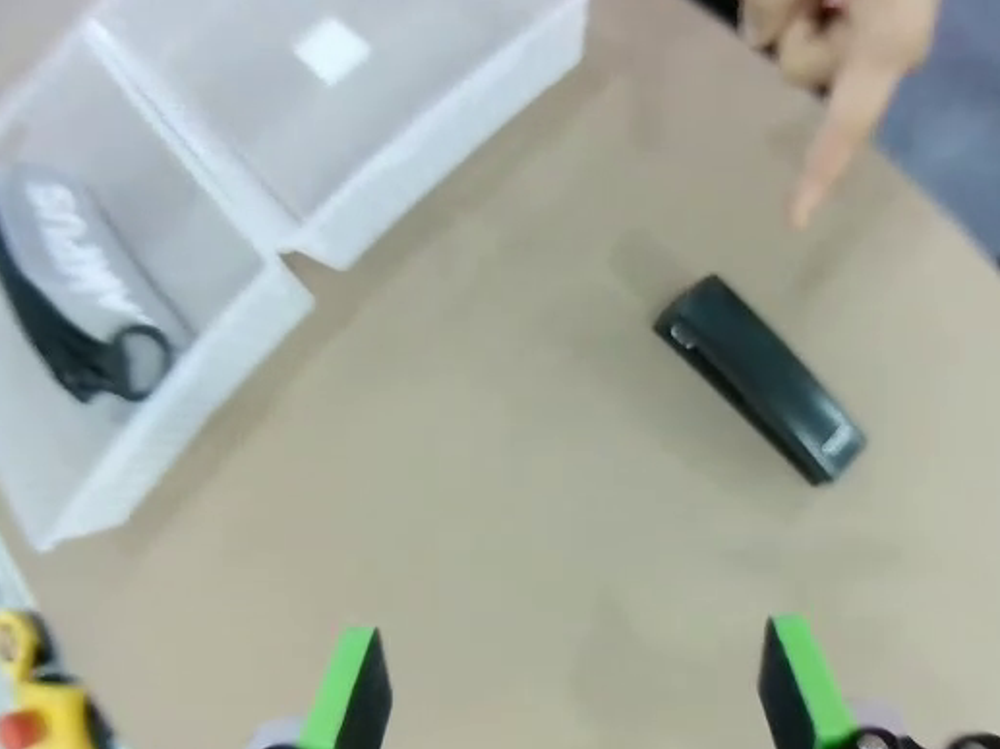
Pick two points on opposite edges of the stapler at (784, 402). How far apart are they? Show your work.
Real size ≈ 11.4 cm
Endpoints: (677, 295), (848, 466)
Apparent size = sqrt((848 - 677)^2 + (466 - 295)^2) = 242 px
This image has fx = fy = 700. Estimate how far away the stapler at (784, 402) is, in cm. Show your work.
Distance = focal length * real size / apparent size = 700 * 11.4 / 242 = 33.0 cm
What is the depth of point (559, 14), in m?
0.304
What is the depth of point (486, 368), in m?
0.367
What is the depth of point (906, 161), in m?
1.281
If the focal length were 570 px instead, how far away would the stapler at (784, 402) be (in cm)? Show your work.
Distance = focal length * real size / apparent size = 570 * 11.4 / 242 = 26.9 cm
